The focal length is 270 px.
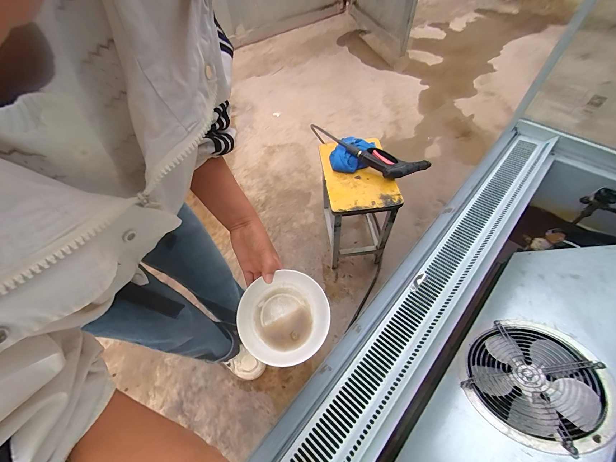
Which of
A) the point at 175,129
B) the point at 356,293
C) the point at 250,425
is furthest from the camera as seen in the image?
the point at 356,293

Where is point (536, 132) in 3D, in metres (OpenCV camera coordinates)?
(0.661, -0.286, 0.783)

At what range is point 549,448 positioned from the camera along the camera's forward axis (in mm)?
449

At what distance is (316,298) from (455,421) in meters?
0.38

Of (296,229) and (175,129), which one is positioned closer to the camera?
(175,129)

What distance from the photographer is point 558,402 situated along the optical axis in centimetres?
49.1

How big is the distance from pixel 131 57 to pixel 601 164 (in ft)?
3.55

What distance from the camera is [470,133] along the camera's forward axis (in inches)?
68.94

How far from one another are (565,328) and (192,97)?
79.5 centimetres

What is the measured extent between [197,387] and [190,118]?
1.10 m

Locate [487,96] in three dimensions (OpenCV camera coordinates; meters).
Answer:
(1.286, -0.969, 1.949)

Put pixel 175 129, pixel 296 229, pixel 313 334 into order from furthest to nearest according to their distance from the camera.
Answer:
pixel 296 229, pixel 313 334, pixel 175 129

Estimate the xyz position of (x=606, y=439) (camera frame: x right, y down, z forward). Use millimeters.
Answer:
(472, 330, 429)

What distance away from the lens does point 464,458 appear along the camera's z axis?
0.48 meters

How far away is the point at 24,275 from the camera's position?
0.15 m

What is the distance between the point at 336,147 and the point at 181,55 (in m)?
0.81

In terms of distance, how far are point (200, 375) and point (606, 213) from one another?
1.38 metres

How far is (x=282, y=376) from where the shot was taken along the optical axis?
1025 millimetres

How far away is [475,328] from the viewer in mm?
635

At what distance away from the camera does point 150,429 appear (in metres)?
0.31

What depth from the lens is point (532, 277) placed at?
2.225 feet

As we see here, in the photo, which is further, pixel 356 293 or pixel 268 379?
pixel 356 293

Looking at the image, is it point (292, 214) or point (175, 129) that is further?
point (292, 214)
